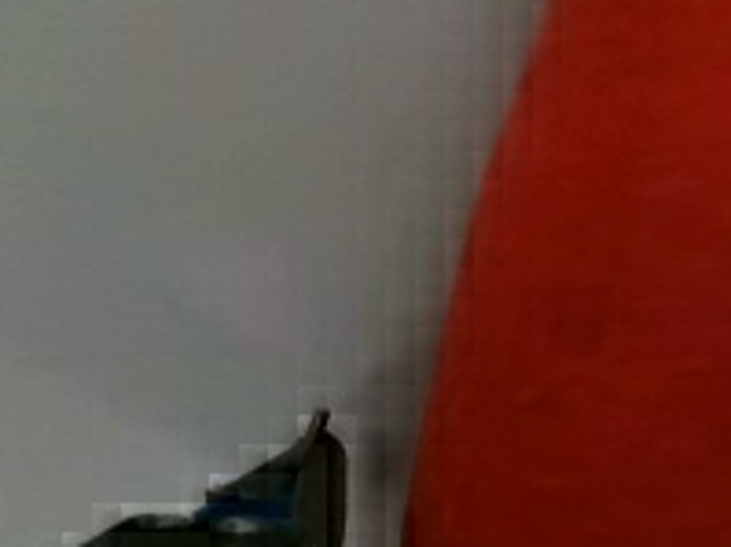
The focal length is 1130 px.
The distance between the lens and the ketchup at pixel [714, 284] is 14 cm.
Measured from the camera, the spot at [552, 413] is 15 cm away.
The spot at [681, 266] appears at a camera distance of 14 cm.
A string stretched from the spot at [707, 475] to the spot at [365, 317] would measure 5 cm.
